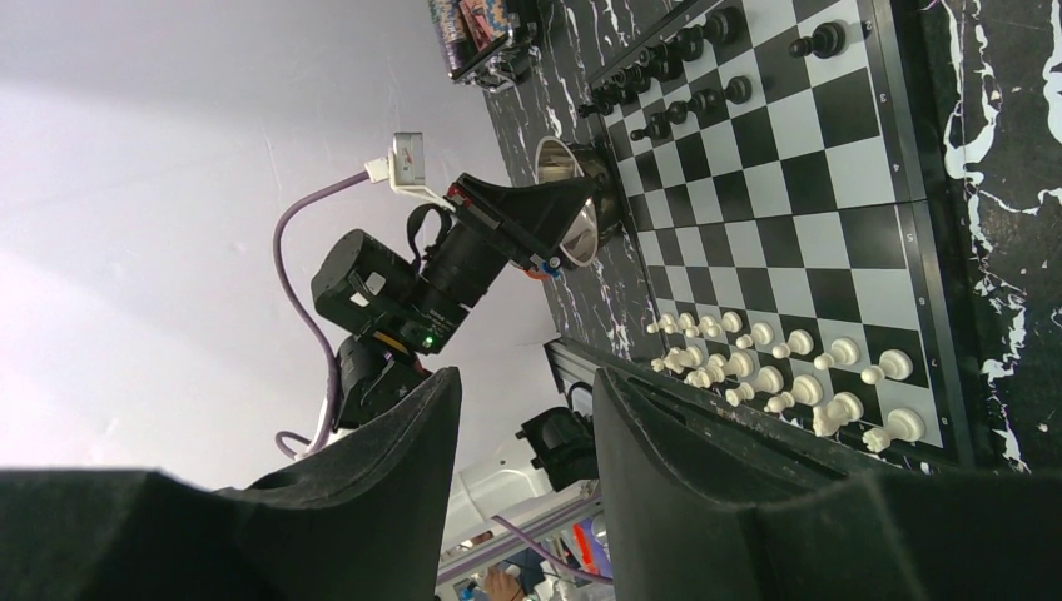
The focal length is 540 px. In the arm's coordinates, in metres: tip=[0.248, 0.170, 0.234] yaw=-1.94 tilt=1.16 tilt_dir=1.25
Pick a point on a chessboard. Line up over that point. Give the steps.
Chessboard: at (750, 105)
Spot straight below the gripper: (1035, 186)
Gap right in the picture ≈ -0.139 m
Gap up in the picture ≈ -0.045 m (measured parallel to the ground, though from here the point appears above the landing spot)
Picture right, in the arm's axes = (cos(yaw), sin(yaw)) = (cos(-1.94), sin(-1.94)) = (-0.361, -0.933)
Picture up, in the arm's axes = (-sin(yaw), cos(yaw)) = (0.933, -0.361)
Move = gap right * picture right + gap up * picture up = -0.139 * (-0.361, -0.933) + (-0.045) * (0.933, -0.361) = (0.008, 0.146) m
Goal = tip + move = (0.248, 0.170) + (0.008, 0.146) = (0.256, 0.316) m
Length of the move = sqrt(0.008^2 + 0.146^2) = 0.146 m
Already lined up (within 0.02 m)? 0.146 >= 0.02, so no
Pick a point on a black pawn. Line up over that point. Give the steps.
Black pawn: at (824, 44)
Spot straight below the gripper: (1035, 186)
Gap right in the picture ≈ -0.105 m
Gap up in the picture ≈ 0.008 m
Picture right, in the arm's axes = (cos(yaw), sin(yaw)) = (cos(-1.94), sin(-1.94)) = (-0.361, -0.933)
Picture up, in the arm's axes = (-sin(yaw), cos(yaw)) = (0.933, -0.361)
Move = gap right * picture right + gap up * picture up = -0.105 * (-0.361, -0.933) + 0.008 * (0.933, -0.361) = (0.045, 0.095) m
Goal = tip + move = (0.248, 0.170) + (0.045, 0.095) = (0.293, 0.265) m
Length of the move = sqrt(0.045^2 + 0.095^2) = 0.105 m
Already lined up (within 0.02 m)? 0.105 >= 0.02, so no
